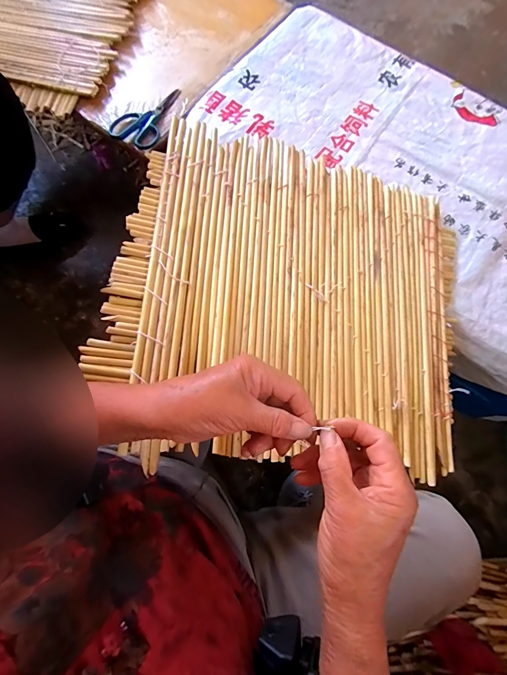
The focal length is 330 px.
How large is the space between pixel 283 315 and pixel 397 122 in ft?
1.590

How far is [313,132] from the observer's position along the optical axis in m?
0.612

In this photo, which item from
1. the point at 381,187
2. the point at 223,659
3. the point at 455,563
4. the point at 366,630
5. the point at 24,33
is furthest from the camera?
the point at 24,33

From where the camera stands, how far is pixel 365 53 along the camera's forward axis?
651 millimetres

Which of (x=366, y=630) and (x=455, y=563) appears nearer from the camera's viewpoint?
(x=366, y=630)

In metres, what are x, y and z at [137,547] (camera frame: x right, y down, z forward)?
(-0.091, 0.165, 0.256)

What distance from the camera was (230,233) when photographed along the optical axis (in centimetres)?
43.2

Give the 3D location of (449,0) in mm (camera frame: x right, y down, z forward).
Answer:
(636, -1096, 1070)

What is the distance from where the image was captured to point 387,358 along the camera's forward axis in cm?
44.4

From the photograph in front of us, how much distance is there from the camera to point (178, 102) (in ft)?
2.264

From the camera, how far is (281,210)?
0.466 meters

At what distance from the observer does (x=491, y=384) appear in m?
0.538

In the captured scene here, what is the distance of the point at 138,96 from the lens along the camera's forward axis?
699 mm

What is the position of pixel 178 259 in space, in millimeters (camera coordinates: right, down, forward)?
(-91, -95, 400)

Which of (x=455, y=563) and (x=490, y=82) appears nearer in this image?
(x=455, y=563)

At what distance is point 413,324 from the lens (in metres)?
0.471

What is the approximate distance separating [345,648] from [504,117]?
83.9 cm

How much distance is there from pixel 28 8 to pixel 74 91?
27.3cm

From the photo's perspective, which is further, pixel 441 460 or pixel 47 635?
pixel 441 460

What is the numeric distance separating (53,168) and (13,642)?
3.671 ft

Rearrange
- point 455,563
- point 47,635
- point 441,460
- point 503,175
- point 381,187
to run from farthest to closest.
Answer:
point 503,175, point 381,187, point 441,460, point 455,563, point 47,635

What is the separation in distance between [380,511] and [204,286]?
0.966 ft

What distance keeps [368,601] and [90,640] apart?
0.165 meters
